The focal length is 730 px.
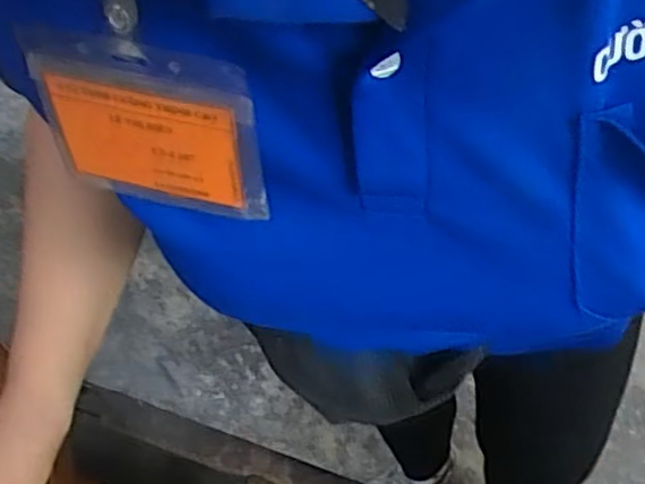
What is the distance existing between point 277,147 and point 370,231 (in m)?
0.055

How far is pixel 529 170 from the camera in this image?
0.272 meters

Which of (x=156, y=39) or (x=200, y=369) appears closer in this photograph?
(x=156, y=39)

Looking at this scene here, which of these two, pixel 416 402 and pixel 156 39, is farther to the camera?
pixel 416 402

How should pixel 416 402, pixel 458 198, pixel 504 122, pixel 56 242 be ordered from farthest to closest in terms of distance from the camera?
1. pixel 416 402
2. pixel 56 242
3. pixel 458 198
4. pixel 504 122

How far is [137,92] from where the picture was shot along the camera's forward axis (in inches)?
11.44

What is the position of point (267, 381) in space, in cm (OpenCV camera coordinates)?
(-11.0, 28.0, 145.8)

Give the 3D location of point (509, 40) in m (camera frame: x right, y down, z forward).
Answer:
(0.061, -0.066, 0.240)

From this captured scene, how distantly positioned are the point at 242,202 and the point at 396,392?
0.921 feet

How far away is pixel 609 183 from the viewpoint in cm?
26.9

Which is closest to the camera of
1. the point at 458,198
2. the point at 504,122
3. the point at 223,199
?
the point at 504,122

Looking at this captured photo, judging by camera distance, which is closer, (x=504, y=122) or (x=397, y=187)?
(x=504, y=122)

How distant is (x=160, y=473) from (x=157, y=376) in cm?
58.4

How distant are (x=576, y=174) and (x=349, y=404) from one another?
32.4 centimetres

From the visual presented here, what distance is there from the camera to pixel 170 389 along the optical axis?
1.483 m

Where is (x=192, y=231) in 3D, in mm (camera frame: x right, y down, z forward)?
(-62, -5, 351)

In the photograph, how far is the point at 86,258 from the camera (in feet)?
1.645

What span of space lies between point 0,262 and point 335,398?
1.372 m

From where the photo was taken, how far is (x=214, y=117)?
0.945 ft

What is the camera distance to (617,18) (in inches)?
9.23

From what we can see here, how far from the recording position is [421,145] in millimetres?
273

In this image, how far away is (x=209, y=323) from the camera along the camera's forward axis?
1.549 meters

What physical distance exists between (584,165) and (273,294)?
16.9cm
